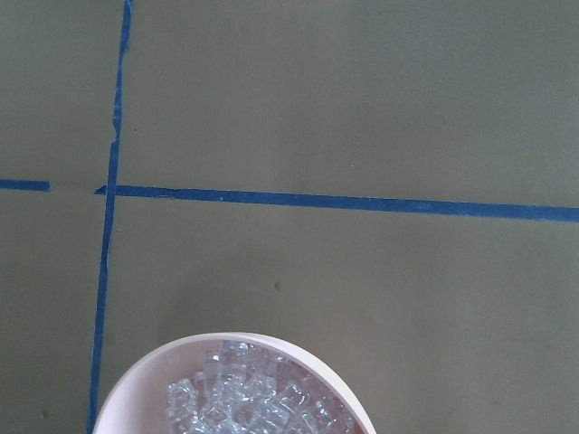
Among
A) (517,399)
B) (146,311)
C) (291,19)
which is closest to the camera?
(517,399)

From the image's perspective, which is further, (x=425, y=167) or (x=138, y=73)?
(x=138, y=73)

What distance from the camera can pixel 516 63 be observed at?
0.309m

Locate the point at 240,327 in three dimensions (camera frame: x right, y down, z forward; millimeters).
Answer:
(-43, 96, 357)

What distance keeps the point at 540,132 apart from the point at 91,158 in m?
0.387

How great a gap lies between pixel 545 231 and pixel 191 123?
11.76 inches

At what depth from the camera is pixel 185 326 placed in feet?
1.217

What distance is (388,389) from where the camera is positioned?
323mm

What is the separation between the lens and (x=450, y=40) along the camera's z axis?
1.056ft

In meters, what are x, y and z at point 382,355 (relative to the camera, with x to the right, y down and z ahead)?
(0.071, 0.109, 0.325)

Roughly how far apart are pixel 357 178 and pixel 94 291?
0.880ft

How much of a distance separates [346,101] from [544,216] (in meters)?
0.170

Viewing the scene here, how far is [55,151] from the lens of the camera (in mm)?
417

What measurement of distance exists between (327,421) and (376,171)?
0.188m

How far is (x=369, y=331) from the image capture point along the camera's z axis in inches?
12.95

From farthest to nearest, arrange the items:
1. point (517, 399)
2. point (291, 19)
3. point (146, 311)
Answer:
1. point (146, 311)
2. point (291, 19)
3. point (517, 399)

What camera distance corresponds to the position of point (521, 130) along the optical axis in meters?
0.306

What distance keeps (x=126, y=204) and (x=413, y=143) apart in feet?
0.862

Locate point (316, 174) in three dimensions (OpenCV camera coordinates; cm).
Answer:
(2.1, -3.4, 34.5)

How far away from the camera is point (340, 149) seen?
341mm

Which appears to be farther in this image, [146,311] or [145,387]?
[146,311]

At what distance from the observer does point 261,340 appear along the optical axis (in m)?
0.251

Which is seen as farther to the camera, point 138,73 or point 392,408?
point 138,73
